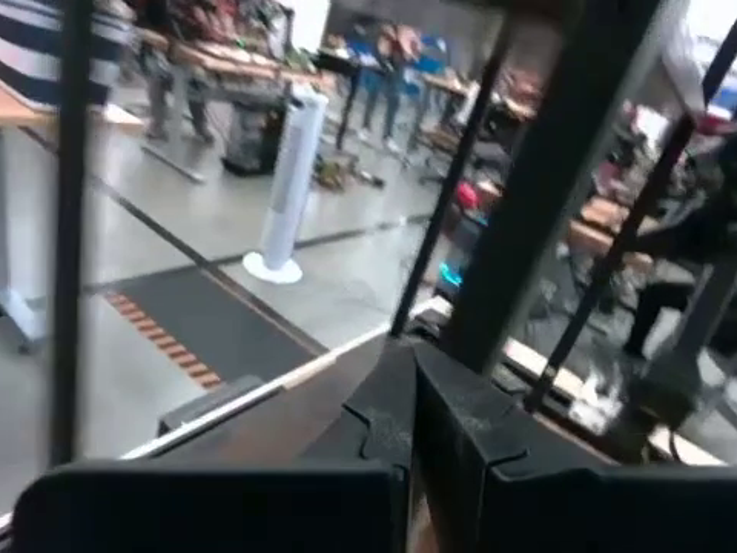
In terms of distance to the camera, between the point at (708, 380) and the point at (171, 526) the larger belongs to the point at (708, 380).
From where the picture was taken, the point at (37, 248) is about 215 cm away.
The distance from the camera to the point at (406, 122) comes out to 392 cm.
